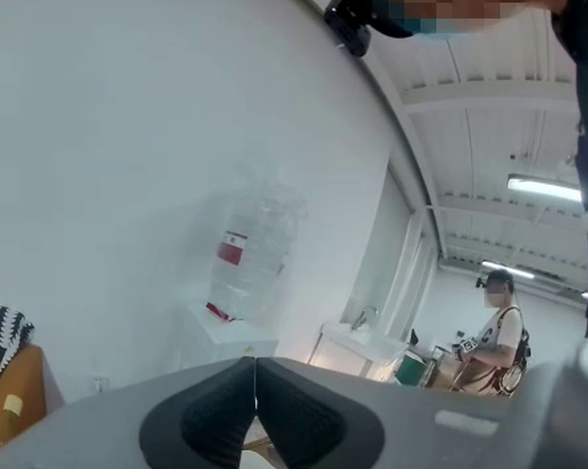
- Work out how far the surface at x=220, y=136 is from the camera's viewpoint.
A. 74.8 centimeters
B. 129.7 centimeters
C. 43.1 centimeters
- A. 74.8 centimeters
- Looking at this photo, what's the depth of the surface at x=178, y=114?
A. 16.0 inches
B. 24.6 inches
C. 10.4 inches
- B. 24.6 inches
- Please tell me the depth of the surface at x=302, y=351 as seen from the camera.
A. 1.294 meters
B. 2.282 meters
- A. 1.294 meters
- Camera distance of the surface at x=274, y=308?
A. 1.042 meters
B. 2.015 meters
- A. 1.042 meters
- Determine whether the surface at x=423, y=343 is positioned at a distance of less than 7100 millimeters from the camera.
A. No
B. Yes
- B. Yes
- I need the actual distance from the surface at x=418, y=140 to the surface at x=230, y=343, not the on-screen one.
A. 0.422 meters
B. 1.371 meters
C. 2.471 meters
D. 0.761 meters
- C. 2.471 meters
